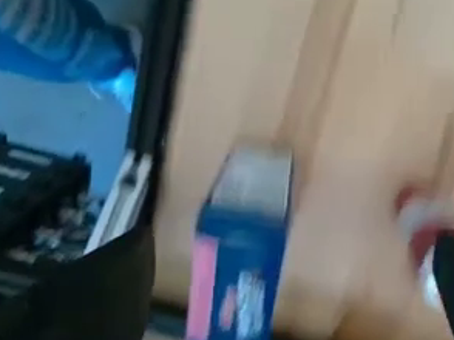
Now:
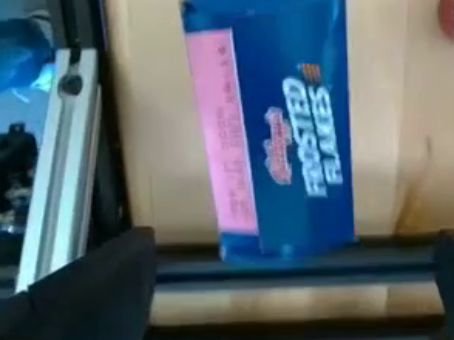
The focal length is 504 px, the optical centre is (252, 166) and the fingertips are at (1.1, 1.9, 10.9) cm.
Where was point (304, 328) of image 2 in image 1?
out of view
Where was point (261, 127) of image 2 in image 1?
[223, 293]
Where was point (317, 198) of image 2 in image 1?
out of view
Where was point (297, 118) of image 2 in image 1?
[243, 294]
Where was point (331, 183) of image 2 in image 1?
[252, 338]
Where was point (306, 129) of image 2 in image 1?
[247, 301]
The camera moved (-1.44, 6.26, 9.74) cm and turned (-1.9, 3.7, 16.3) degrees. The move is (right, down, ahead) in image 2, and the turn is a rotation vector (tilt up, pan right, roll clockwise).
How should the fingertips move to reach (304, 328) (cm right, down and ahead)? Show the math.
Match in image 1: out of view, so can't triangulate
Depth: about 29.0 cm
Right of the camera = (x - centre x) * depth / focal length = (304 - 252) * 29.0 / 504 = 3.0 cm
Down from the camera = (y - centre y) * depth / focal length = (328 - 166) * 29.0 / 504 = 9.3 cm
From the fingertips = (right, down, depth) - fingertips = (3.0, 9.3, 29.0) - (1.1, 1.9, 10.9) = (1.9, 7.4, 18.1) cm
Would the fingertips close on that exact spot? no
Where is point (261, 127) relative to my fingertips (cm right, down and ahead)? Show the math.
Match in image 1: (223, 293)
Lens distortion: small
Corrected for the turn = (223, 293) rotated by (1.9, -3.7, -16.3) degrees = (225, 284)
Shift in y = 284 - 127 = 157 px
Pixels from centre = 284 - 166 = 118 px
Depth = (focal length * move down - pixels from centre * move ahead) / shift = (504 * 6.26 - 118 * 9.74) / 157 = (3155.04 - 1149.32) / 157 = 2005.72 / 157 = 12.8 cm
Right of the camera = (x - centre x) * depth / focal length = (261 - 252) * 12.8 / 504 = 0.2 cm
Down from the camera = (y - centre y) * depth / focal length = (127 - 166) * 12.8 / 504 = -1.0 cm
From the fingertips = (right, down, depth) - fingertips = (0.2, -1.0, 12.8) - (1.1, 1.9, 10.9) = (-0.9, -2.9, 1.9) cm
Would the fingertips close on that exact spot? no
